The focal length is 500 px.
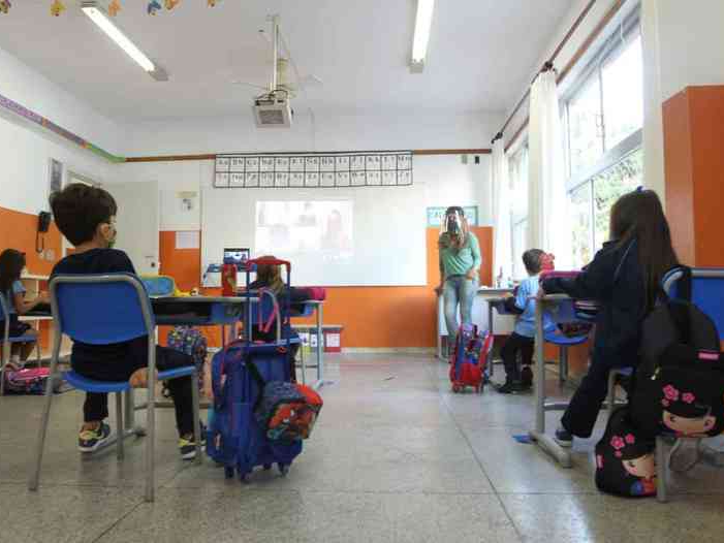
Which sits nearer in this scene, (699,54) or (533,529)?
(533,529)

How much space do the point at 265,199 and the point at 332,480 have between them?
5513 millimetres

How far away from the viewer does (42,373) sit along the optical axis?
3.63 meters

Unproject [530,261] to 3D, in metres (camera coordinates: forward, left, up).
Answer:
(3.80, -1.26, 0.07)

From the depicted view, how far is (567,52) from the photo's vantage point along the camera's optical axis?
443 centimetres

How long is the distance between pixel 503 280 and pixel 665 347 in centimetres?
476

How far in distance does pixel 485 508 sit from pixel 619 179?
10.1 feet

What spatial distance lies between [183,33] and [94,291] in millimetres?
4046

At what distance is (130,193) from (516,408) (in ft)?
18.9

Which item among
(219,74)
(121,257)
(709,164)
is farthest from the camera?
(219,74)

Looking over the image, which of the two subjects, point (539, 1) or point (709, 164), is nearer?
point (709, 164)

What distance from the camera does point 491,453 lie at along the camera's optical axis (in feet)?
6.69

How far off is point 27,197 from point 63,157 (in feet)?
2.71

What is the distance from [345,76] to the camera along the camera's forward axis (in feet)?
18.8

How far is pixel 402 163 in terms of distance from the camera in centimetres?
679

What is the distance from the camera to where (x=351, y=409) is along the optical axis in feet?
9.66

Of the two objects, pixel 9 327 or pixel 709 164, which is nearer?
pixel 709 164

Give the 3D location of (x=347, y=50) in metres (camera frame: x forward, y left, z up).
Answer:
(5.12, 0.15, 2.25)

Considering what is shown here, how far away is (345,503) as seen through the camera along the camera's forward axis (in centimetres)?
149

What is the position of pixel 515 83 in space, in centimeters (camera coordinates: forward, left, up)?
(597, -180, 221)

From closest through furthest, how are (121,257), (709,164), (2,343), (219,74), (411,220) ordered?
(121,257), (709,164), (2,343), (219,74), (411,220)

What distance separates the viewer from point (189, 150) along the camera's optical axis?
7007 millimetres

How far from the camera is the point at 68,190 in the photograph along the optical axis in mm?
1842
